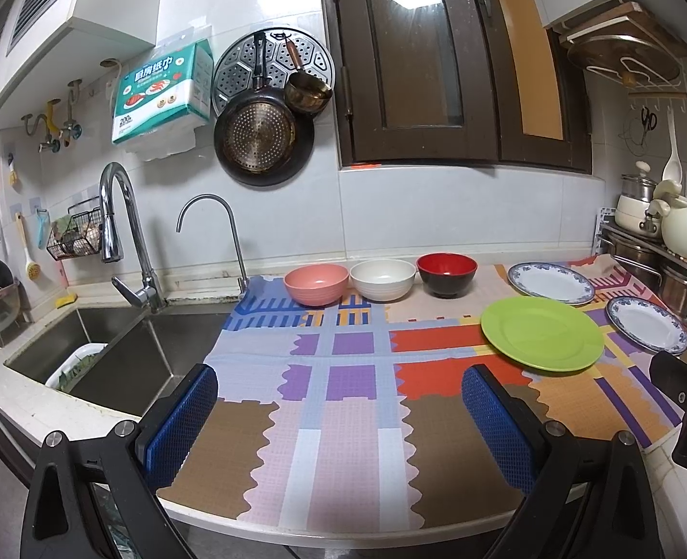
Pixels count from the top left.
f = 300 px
**Question:** How far off is the surface at (304, 282) from whoever took this picture in metres? No need to be exact. Just the number.
**Answer:** 0.61

**Question:** please estimate depth for the surface at (253, 172)
I need it in metres. No need to be exact. Just the number.
**Answer:** 0.58

**Question:** Can you tell how far the surface at (417, 422) is from the camera in metres? No need to be exact. Just the number.
**Answer:** 0.29

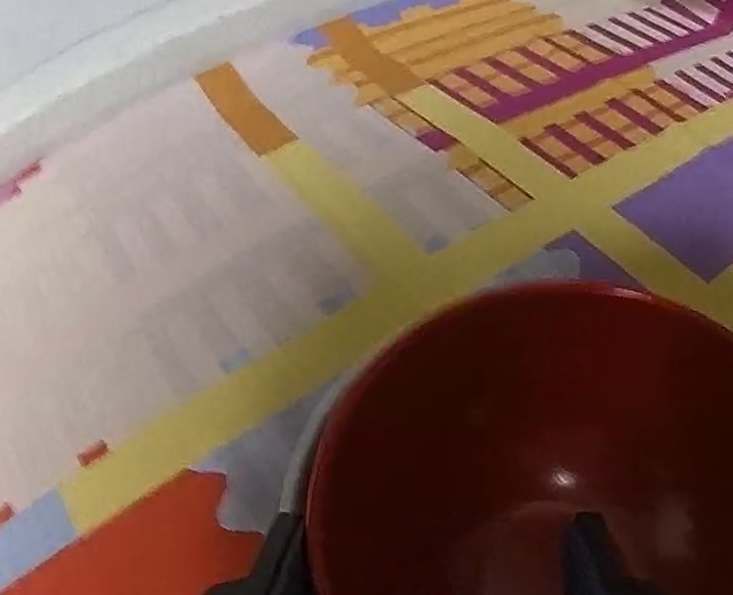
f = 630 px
**Question:** How far off is the surface at (322, 556) from whoever took this picture in metres? No need to be exact. Just the number.
**Answer:** 0.11

**Question:** please estimate depth for the surface at (510, 180)
I need it in metres. No need to be exact. Just the number.
**Answer:** 0.29

**Question:** Can you tell how far the surface at (285, 43) is from the camera in metres? No need to be exact. Just the number.
**Answer:** 0.39

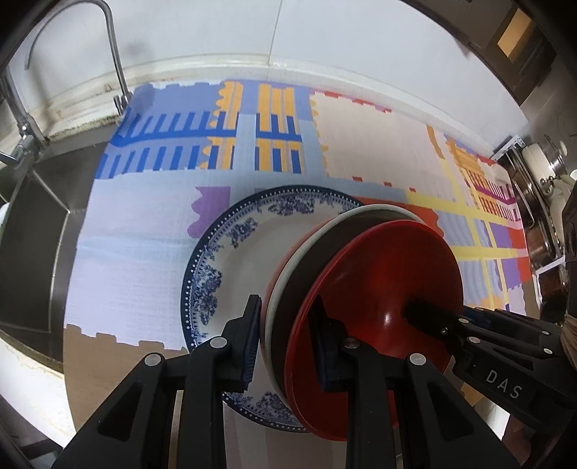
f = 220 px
**Question:** How far off is the surface at (198, 287) from whoever took this picture in metres? No need to be exact. Just the number.
**Answer:** 0.15

**Question:** please estimate depth for the surface at (146, 153)
I need it in metres. No need to be exact. Just the number.
**Answer:** 0.22

**Question:** Can you tell how far the surface at (245, 97) is from the camera in metres? No need to be exact. Just the number.
**Answer:** 0.28

